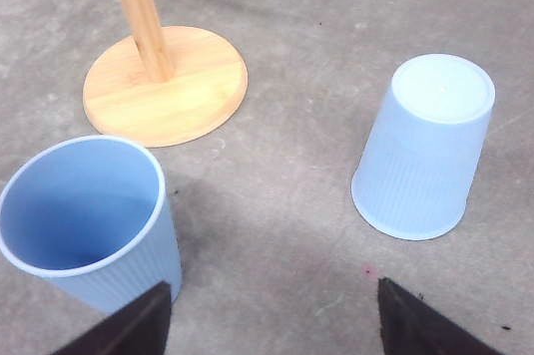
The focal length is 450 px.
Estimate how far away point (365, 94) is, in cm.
40.6
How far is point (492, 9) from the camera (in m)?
0.465
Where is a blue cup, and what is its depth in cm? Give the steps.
Position in the image: (412, 177)
Opposite edges: (395, 235), (454, 56)
Apparent size = sqrt((454 - 395)^2 + (235 - 56)^2) = 188 px
Actual size ≈ 12.5 cm
Distance from the camera = focal length * actual size / apparent size = 450 * 12.5 / 188 = 29.9 cm
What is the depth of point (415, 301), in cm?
11.2
